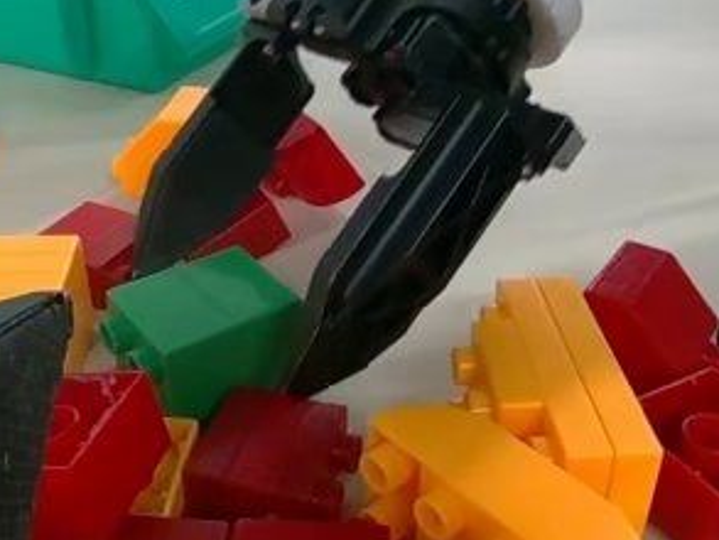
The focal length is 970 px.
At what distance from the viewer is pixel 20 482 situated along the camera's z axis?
8.5 cm

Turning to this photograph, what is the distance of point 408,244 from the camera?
206mm

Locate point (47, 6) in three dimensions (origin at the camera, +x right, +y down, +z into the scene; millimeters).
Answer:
(-137, -116, 418)

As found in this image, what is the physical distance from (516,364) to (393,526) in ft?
0.143

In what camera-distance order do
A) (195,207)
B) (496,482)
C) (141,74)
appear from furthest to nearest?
(141,74)
(195,207)
(496,482)

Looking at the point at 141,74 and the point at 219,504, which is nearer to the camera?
the point at 219,504

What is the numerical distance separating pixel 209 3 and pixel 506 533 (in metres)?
0.313

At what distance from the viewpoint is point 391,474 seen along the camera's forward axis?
0.623 ft

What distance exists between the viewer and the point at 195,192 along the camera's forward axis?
0.856 ft

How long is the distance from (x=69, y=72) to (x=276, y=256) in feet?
0.643

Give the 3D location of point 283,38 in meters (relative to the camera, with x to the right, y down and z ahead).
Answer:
(-0.020, -0.060, 0.248)

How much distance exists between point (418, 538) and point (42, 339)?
4.75 inches

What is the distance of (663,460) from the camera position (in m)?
0.207

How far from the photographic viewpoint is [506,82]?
0.719 feet

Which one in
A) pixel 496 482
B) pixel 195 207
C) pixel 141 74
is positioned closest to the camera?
pixel 496 482

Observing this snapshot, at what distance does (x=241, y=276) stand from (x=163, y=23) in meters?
0.210

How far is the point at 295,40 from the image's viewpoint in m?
0.245

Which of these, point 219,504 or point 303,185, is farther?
point 303,185

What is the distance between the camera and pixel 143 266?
0.255m

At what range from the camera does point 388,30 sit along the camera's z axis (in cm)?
21.7

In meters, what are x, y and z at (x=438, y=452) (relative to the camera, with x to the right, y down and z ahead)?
(0.015, 0.036, 0.189)

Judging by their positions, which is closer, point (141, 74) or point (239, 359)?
point (239, 359)

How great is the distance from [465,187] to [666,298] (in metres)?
0.062
